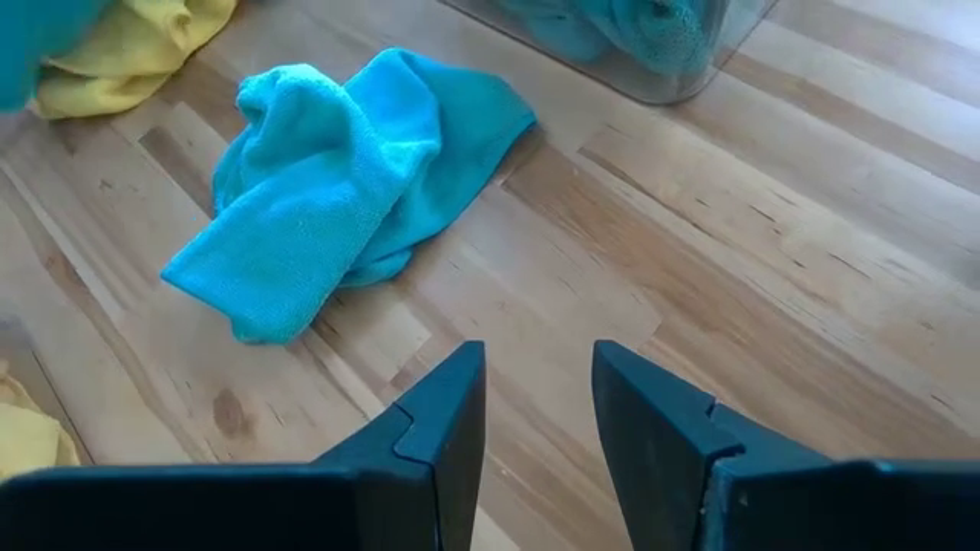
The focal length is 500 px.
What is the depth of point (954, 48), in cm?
26.5
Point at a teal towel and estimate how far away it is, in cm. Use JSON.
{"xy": [359, 163], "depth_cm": 25.2}
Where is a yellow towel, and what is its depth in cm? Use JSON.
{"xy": [147, 32], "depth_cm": 36.7}
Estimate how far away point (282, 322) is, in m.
0.258
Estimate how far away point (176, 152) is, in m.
0.356
